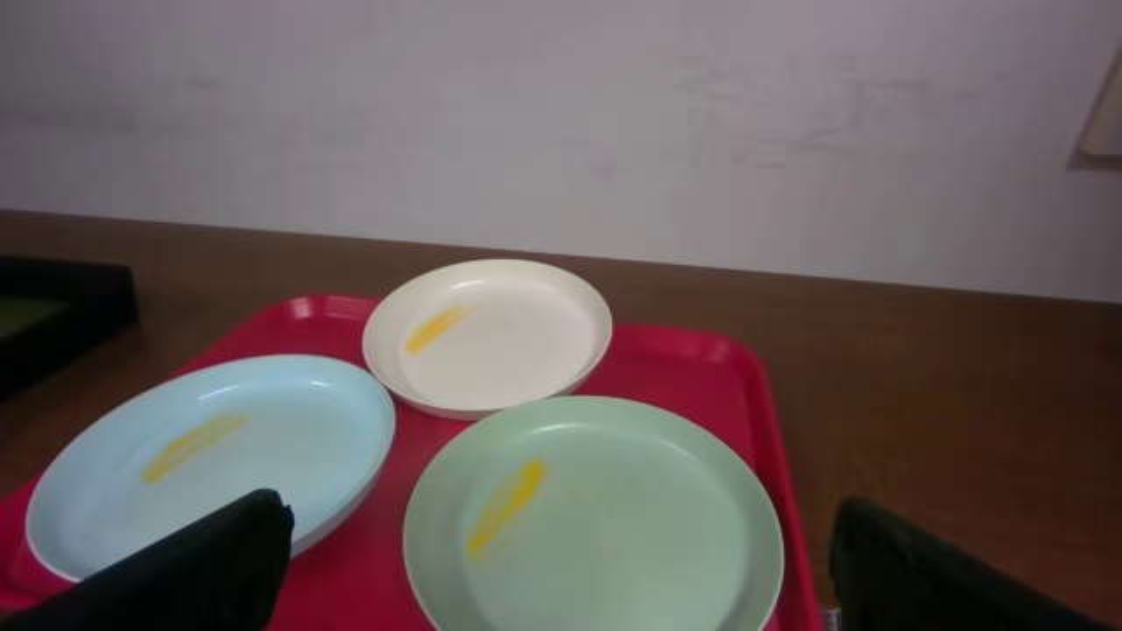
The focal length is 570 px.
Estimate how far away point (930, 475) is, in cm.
34.2
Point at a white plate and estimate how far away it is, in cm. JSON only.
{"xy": [286, 414], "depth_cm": 38.0}
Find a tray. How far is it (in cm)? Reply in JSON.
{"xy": [675, 368], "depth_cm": 43.5}
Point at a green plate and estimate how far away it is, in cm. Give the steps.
Location: (593, 524)
Endpoints: (407, 513), (774, 513)
Apparent size = 774 - 407 = 367 px
Physical size ~ 19.1 cm
Distance from the camera = focal length * physical size / apparent size = 570 * 19.1 / 367 = 29.7 cm
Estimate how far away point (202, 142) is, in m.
0.66
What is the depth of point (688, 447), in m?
0.34
